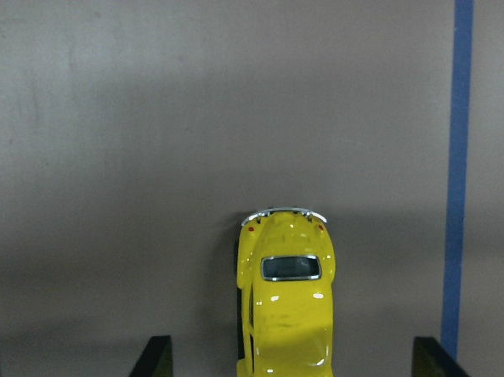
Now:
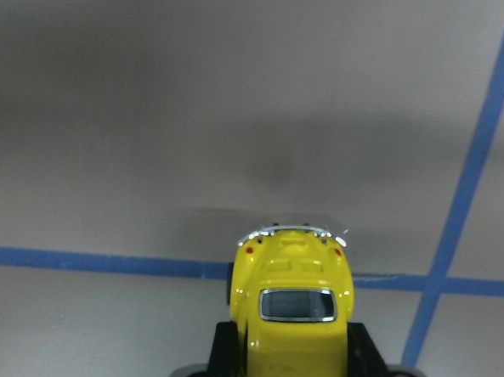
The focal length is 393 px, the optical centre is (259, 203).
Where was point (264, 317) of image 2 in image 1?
moved
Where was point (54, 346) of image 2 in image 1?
out of view
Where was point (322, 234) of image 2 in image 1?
moved
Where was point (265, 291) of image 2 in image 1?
moved
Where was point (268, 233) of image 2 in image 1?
moved
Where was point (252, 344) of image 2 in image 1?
moved
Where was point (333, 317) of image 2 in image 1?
moved
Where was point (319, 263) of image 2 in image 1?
moved
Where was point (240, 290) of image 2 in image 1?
moved
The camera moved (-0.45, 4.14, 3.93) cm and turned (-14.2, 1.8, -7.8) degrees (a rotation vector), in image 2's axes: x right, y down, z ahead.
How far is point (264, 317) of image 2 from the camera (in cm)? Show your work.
In image 1: it moved, so can't triangulate
Estimated depth ≈ 13.2 cm
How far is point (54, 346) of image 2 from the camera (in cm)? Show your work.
In image 1: out of view, so can't triangulate
Estimated depth ≈ 20.7 cm
